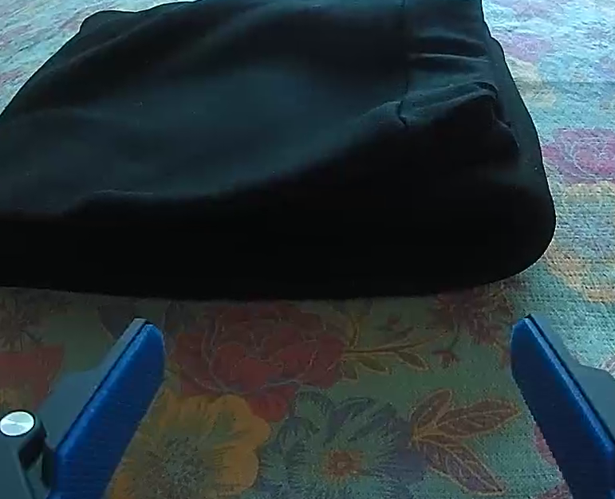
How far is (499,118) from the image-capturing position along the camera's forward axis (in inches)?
7.32

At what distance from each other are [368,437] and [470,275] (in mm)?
80

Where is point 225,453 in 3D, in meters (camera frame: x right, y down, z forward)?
(-0.031, 0.077, 0.172)

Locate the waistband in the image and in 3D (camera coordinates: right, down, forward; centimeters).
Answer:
[445, 33], at (7.1, -11.1, 23.1)

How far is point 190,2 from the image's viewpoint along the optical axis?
12.00 inches

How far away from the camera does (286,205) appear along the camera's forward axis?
190 mm

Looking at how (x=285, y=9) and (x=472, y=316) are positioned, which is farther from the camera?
(x=285, y=9)

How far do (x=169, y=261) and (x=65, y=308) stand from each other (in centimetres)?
7.5

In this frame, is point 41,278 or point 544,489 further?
point 41,278

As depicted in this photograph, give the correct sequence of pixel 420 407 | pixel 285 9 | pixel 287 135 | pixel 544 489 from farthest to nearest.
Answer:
pixel 285 9, pixel 287 135, pixel 420 407, pixel 544 489

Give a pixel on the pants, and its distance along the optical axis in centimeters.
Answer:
(249, 145), 21.0 centimeters

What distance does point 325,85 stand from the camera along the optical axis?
0.233 m

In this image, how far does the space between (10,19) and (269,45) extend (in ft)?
2.094

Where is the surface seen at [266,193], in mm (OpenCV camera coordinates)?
(-16, -22, 190)

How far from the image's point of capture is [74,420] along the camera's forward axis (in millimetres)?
80

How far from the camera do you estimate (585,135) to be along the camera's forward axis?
24.6 cm

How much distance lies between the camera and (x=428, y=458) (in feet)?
0.519

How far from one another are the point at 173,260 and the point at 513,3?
36.0 cm

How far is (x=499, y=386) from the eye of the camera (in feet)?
0.556
